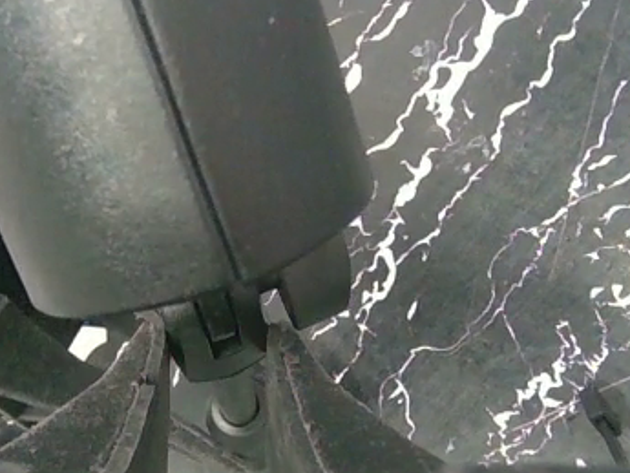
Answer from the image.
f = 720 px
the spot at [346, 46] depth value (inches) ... 16.5
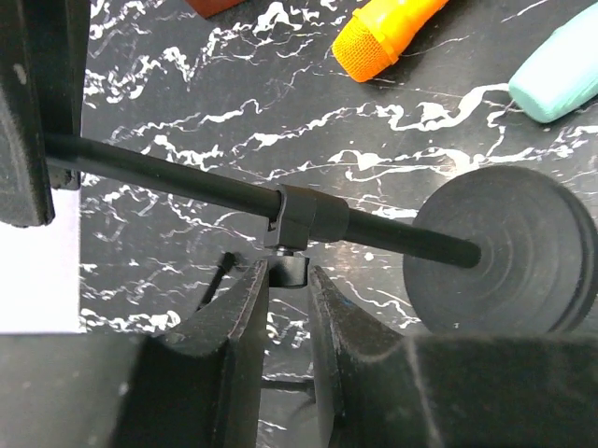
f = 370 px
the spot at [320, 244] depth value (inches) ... 12.9
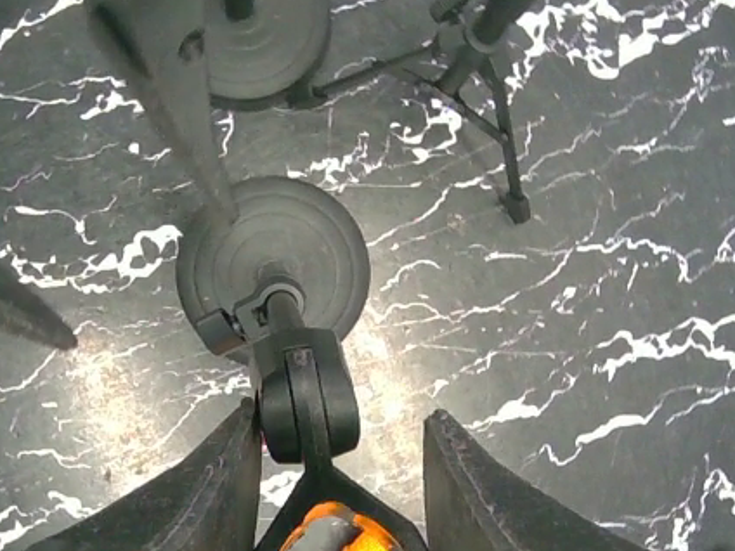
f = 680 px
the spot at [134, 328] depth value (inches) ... 16.2
